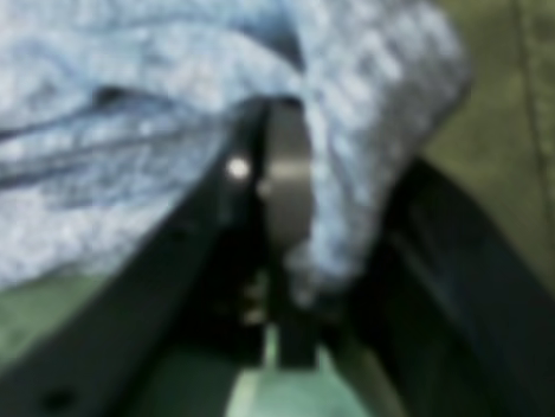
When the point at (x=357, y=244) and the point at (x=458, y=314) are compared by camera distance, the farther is the point at (x=357, y=244).
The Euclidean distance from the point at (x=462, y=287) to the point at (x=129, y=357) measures 0.036 m.
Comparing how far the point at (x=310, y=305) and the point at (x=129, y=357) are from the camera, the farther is the point at (x=310, y=305).
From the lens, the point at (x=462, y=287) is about 0.071 m away.
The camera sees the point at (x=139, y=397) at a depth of 0.063 m.
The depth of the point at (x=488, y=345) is 0.064 m.
